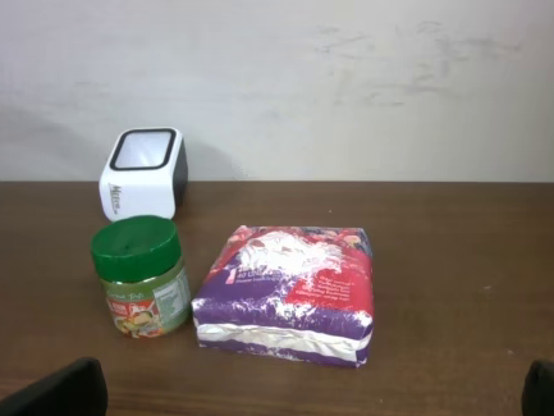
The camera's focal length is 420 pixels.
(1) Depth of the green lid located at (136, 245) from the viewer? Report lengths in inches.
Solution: Maybe 12 in.
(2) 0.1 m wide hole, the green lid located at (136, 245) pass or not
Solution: yes
